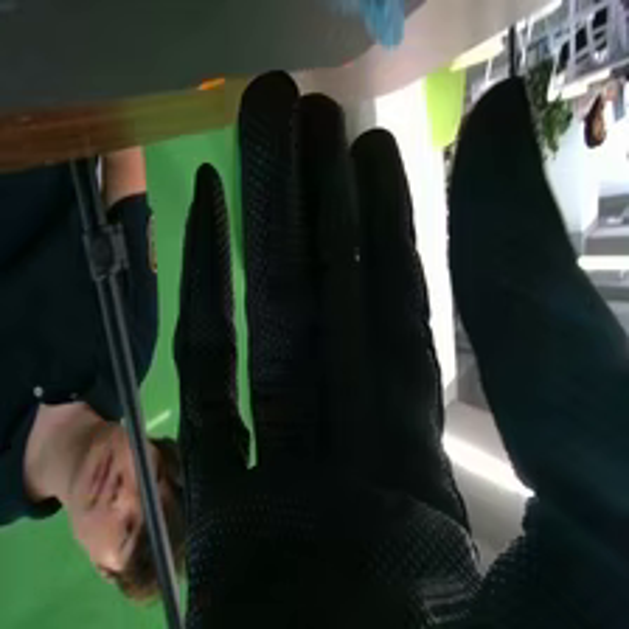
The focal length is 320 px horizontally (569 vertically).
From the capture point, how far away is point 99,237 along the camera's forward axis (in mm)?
346
